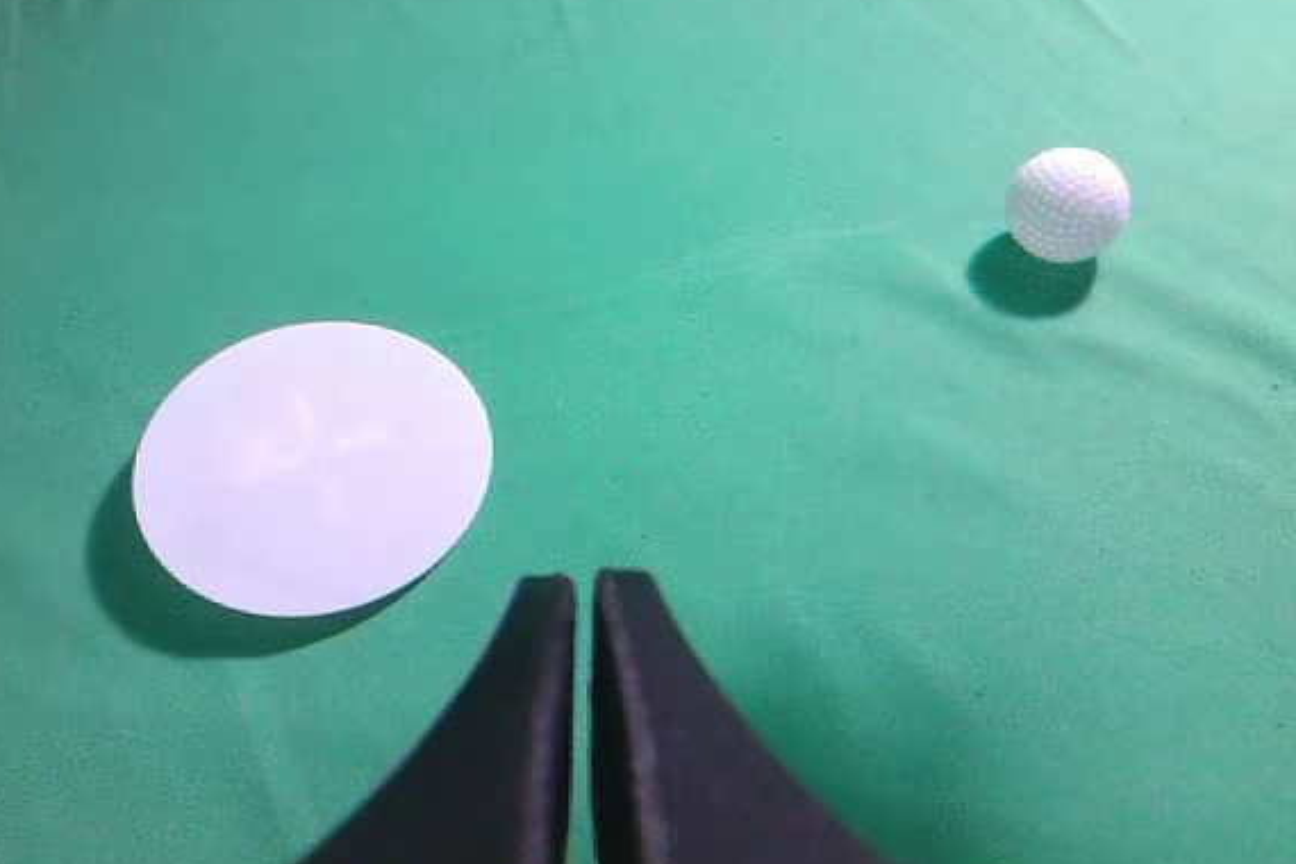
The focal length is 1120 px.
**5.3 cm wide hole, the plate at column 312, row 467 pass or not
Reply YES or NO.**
NO

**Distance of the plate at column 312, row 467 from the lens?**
15 in

